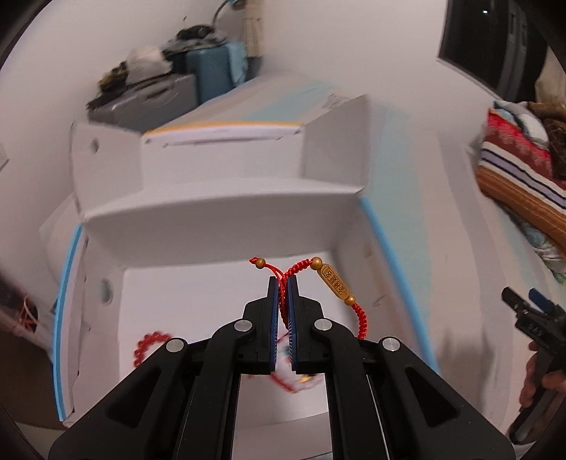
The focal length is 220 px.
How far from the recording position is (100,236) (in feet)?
0.652

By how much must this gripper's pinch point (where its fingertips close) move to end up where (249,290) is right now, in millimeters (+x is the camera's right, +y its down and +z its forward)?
(-41, 40, 143)

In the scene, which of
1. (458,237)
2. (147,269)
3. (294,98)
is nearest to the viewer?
(147,269)

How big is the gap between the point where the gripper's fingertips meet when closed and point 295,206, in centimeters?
12.2

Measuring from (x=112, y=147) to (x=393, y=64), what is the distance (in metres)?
1.222

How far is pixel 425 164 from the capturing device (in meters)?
0.622

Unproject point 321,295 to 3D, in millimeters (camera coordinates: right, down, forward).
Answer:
(52, 83, 278)

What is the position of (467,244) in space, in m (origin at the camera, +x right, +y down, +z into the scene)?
(0.445, 0.028, 0.381)

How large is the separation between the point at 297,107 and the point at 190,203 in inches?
30.04

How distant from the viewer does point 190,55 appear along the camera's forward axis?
658 millimetres

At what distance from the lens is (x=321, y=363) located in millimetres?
62

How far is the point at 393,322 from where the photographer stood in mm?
178

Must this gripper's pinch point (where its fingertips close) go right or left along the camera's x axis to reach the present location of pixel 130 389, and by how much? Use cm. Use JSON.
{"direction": "left", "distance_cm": 4.4}

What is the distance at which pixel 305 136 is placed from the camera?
416 mm

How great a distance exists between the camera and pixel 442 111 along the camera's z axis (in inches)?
31.03

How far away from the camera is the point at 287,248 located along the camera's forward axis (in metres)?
0.295

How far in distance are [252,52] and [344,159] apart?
108.0 cm

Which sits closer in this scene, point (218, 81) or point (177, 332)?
point (177, 332)

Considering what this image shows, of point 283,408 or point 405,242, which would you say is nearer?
point 283,408

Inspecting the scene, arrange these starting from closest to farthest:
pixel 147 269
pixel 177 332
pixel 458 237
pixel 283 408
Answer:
pixel 283 408, pixel 177 332, pixel 147 269, pixel 458 237

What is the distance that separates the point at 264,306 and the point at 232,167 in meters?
0.368

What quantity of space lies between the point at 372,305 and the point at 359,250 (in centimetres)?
6.6

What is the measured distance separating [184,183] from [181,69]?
759 millimetres

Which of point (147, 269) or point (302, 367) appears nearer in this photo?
point (302, 367)

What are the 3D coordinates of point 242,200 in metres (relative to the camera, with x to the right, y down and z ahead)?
(-0.039, -0.032, 0.213)

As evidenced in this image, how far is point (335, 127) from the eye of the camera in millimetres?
287

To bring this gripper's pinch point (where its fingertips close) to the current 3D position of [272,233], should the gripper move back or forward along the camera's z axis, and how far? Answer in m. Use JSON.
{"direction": "forward", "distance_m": 0.132}
